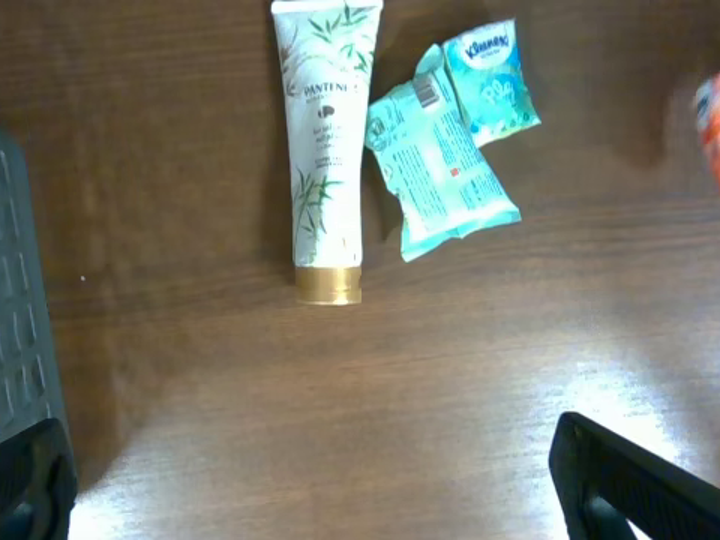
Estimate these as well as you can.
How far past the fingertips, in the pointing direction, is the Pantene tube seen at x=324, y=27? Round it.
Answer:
Approx. 30 centimetres.
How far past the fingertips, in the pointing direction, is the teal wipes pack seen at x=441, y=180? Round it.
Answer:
Approx. 25 centimetres.
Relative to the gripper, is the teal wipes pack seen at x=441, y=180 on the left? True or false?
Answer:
False.
